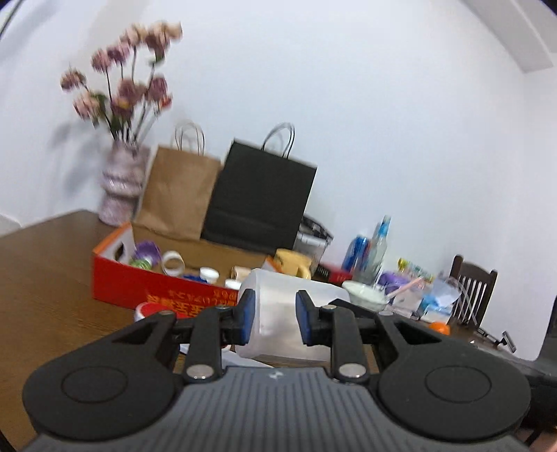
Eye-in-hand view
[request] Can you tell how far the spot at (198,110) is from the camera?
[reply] 72.6 cm.
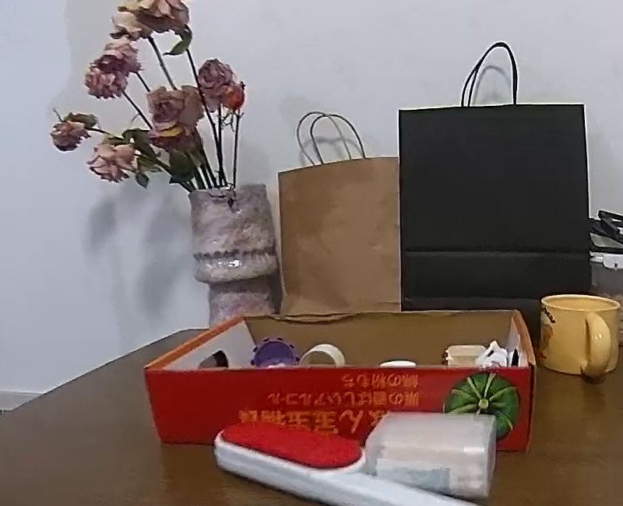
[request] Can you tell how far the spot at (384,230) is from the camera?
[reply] 83.9 cm.
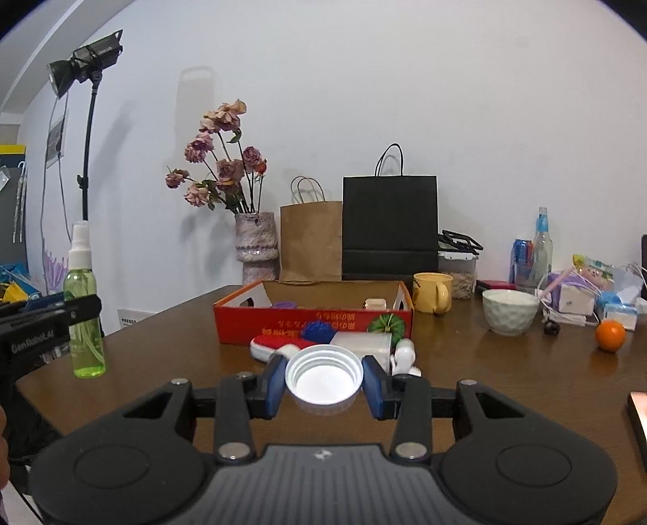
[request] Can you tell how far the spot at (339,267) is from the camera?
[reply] 84.5 cm.
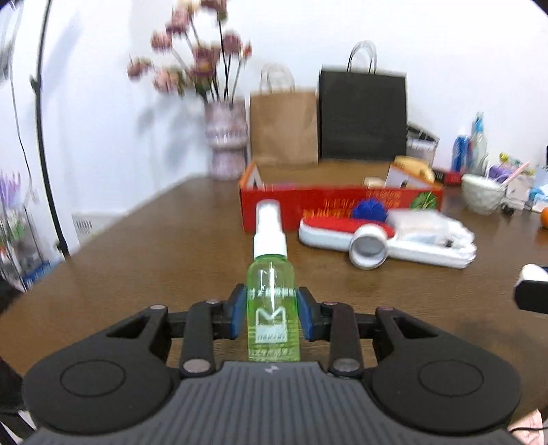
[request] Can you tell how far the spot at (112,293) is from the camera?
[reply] 24.8 cm.
